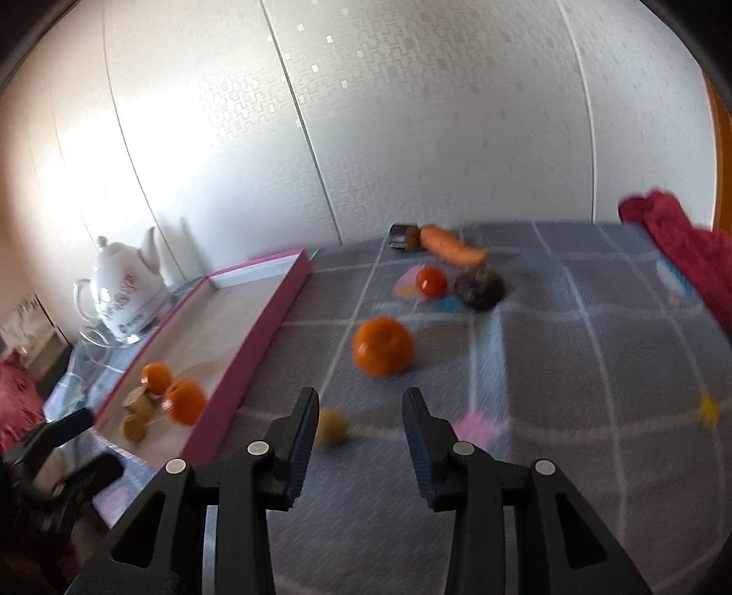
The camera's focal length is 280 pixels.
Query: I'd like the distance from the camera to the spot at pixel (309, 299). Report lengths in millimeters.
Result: The depth is 303 mm.
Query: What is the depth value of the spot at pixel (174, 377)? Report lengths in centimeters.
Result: Estimated at 25.4 cm.
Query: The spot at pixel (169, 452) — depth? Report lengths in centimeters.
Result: It's about 17.2 cm away.
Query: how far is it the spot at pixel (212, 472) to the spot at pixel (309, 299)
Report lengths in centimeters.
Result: Looks like 24.9 cm.
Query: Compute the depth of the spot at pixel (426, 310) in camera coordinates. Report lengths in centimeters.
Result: Close to 23.5 cm.
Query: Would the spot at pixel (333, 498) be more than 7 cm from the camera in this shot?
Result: yep
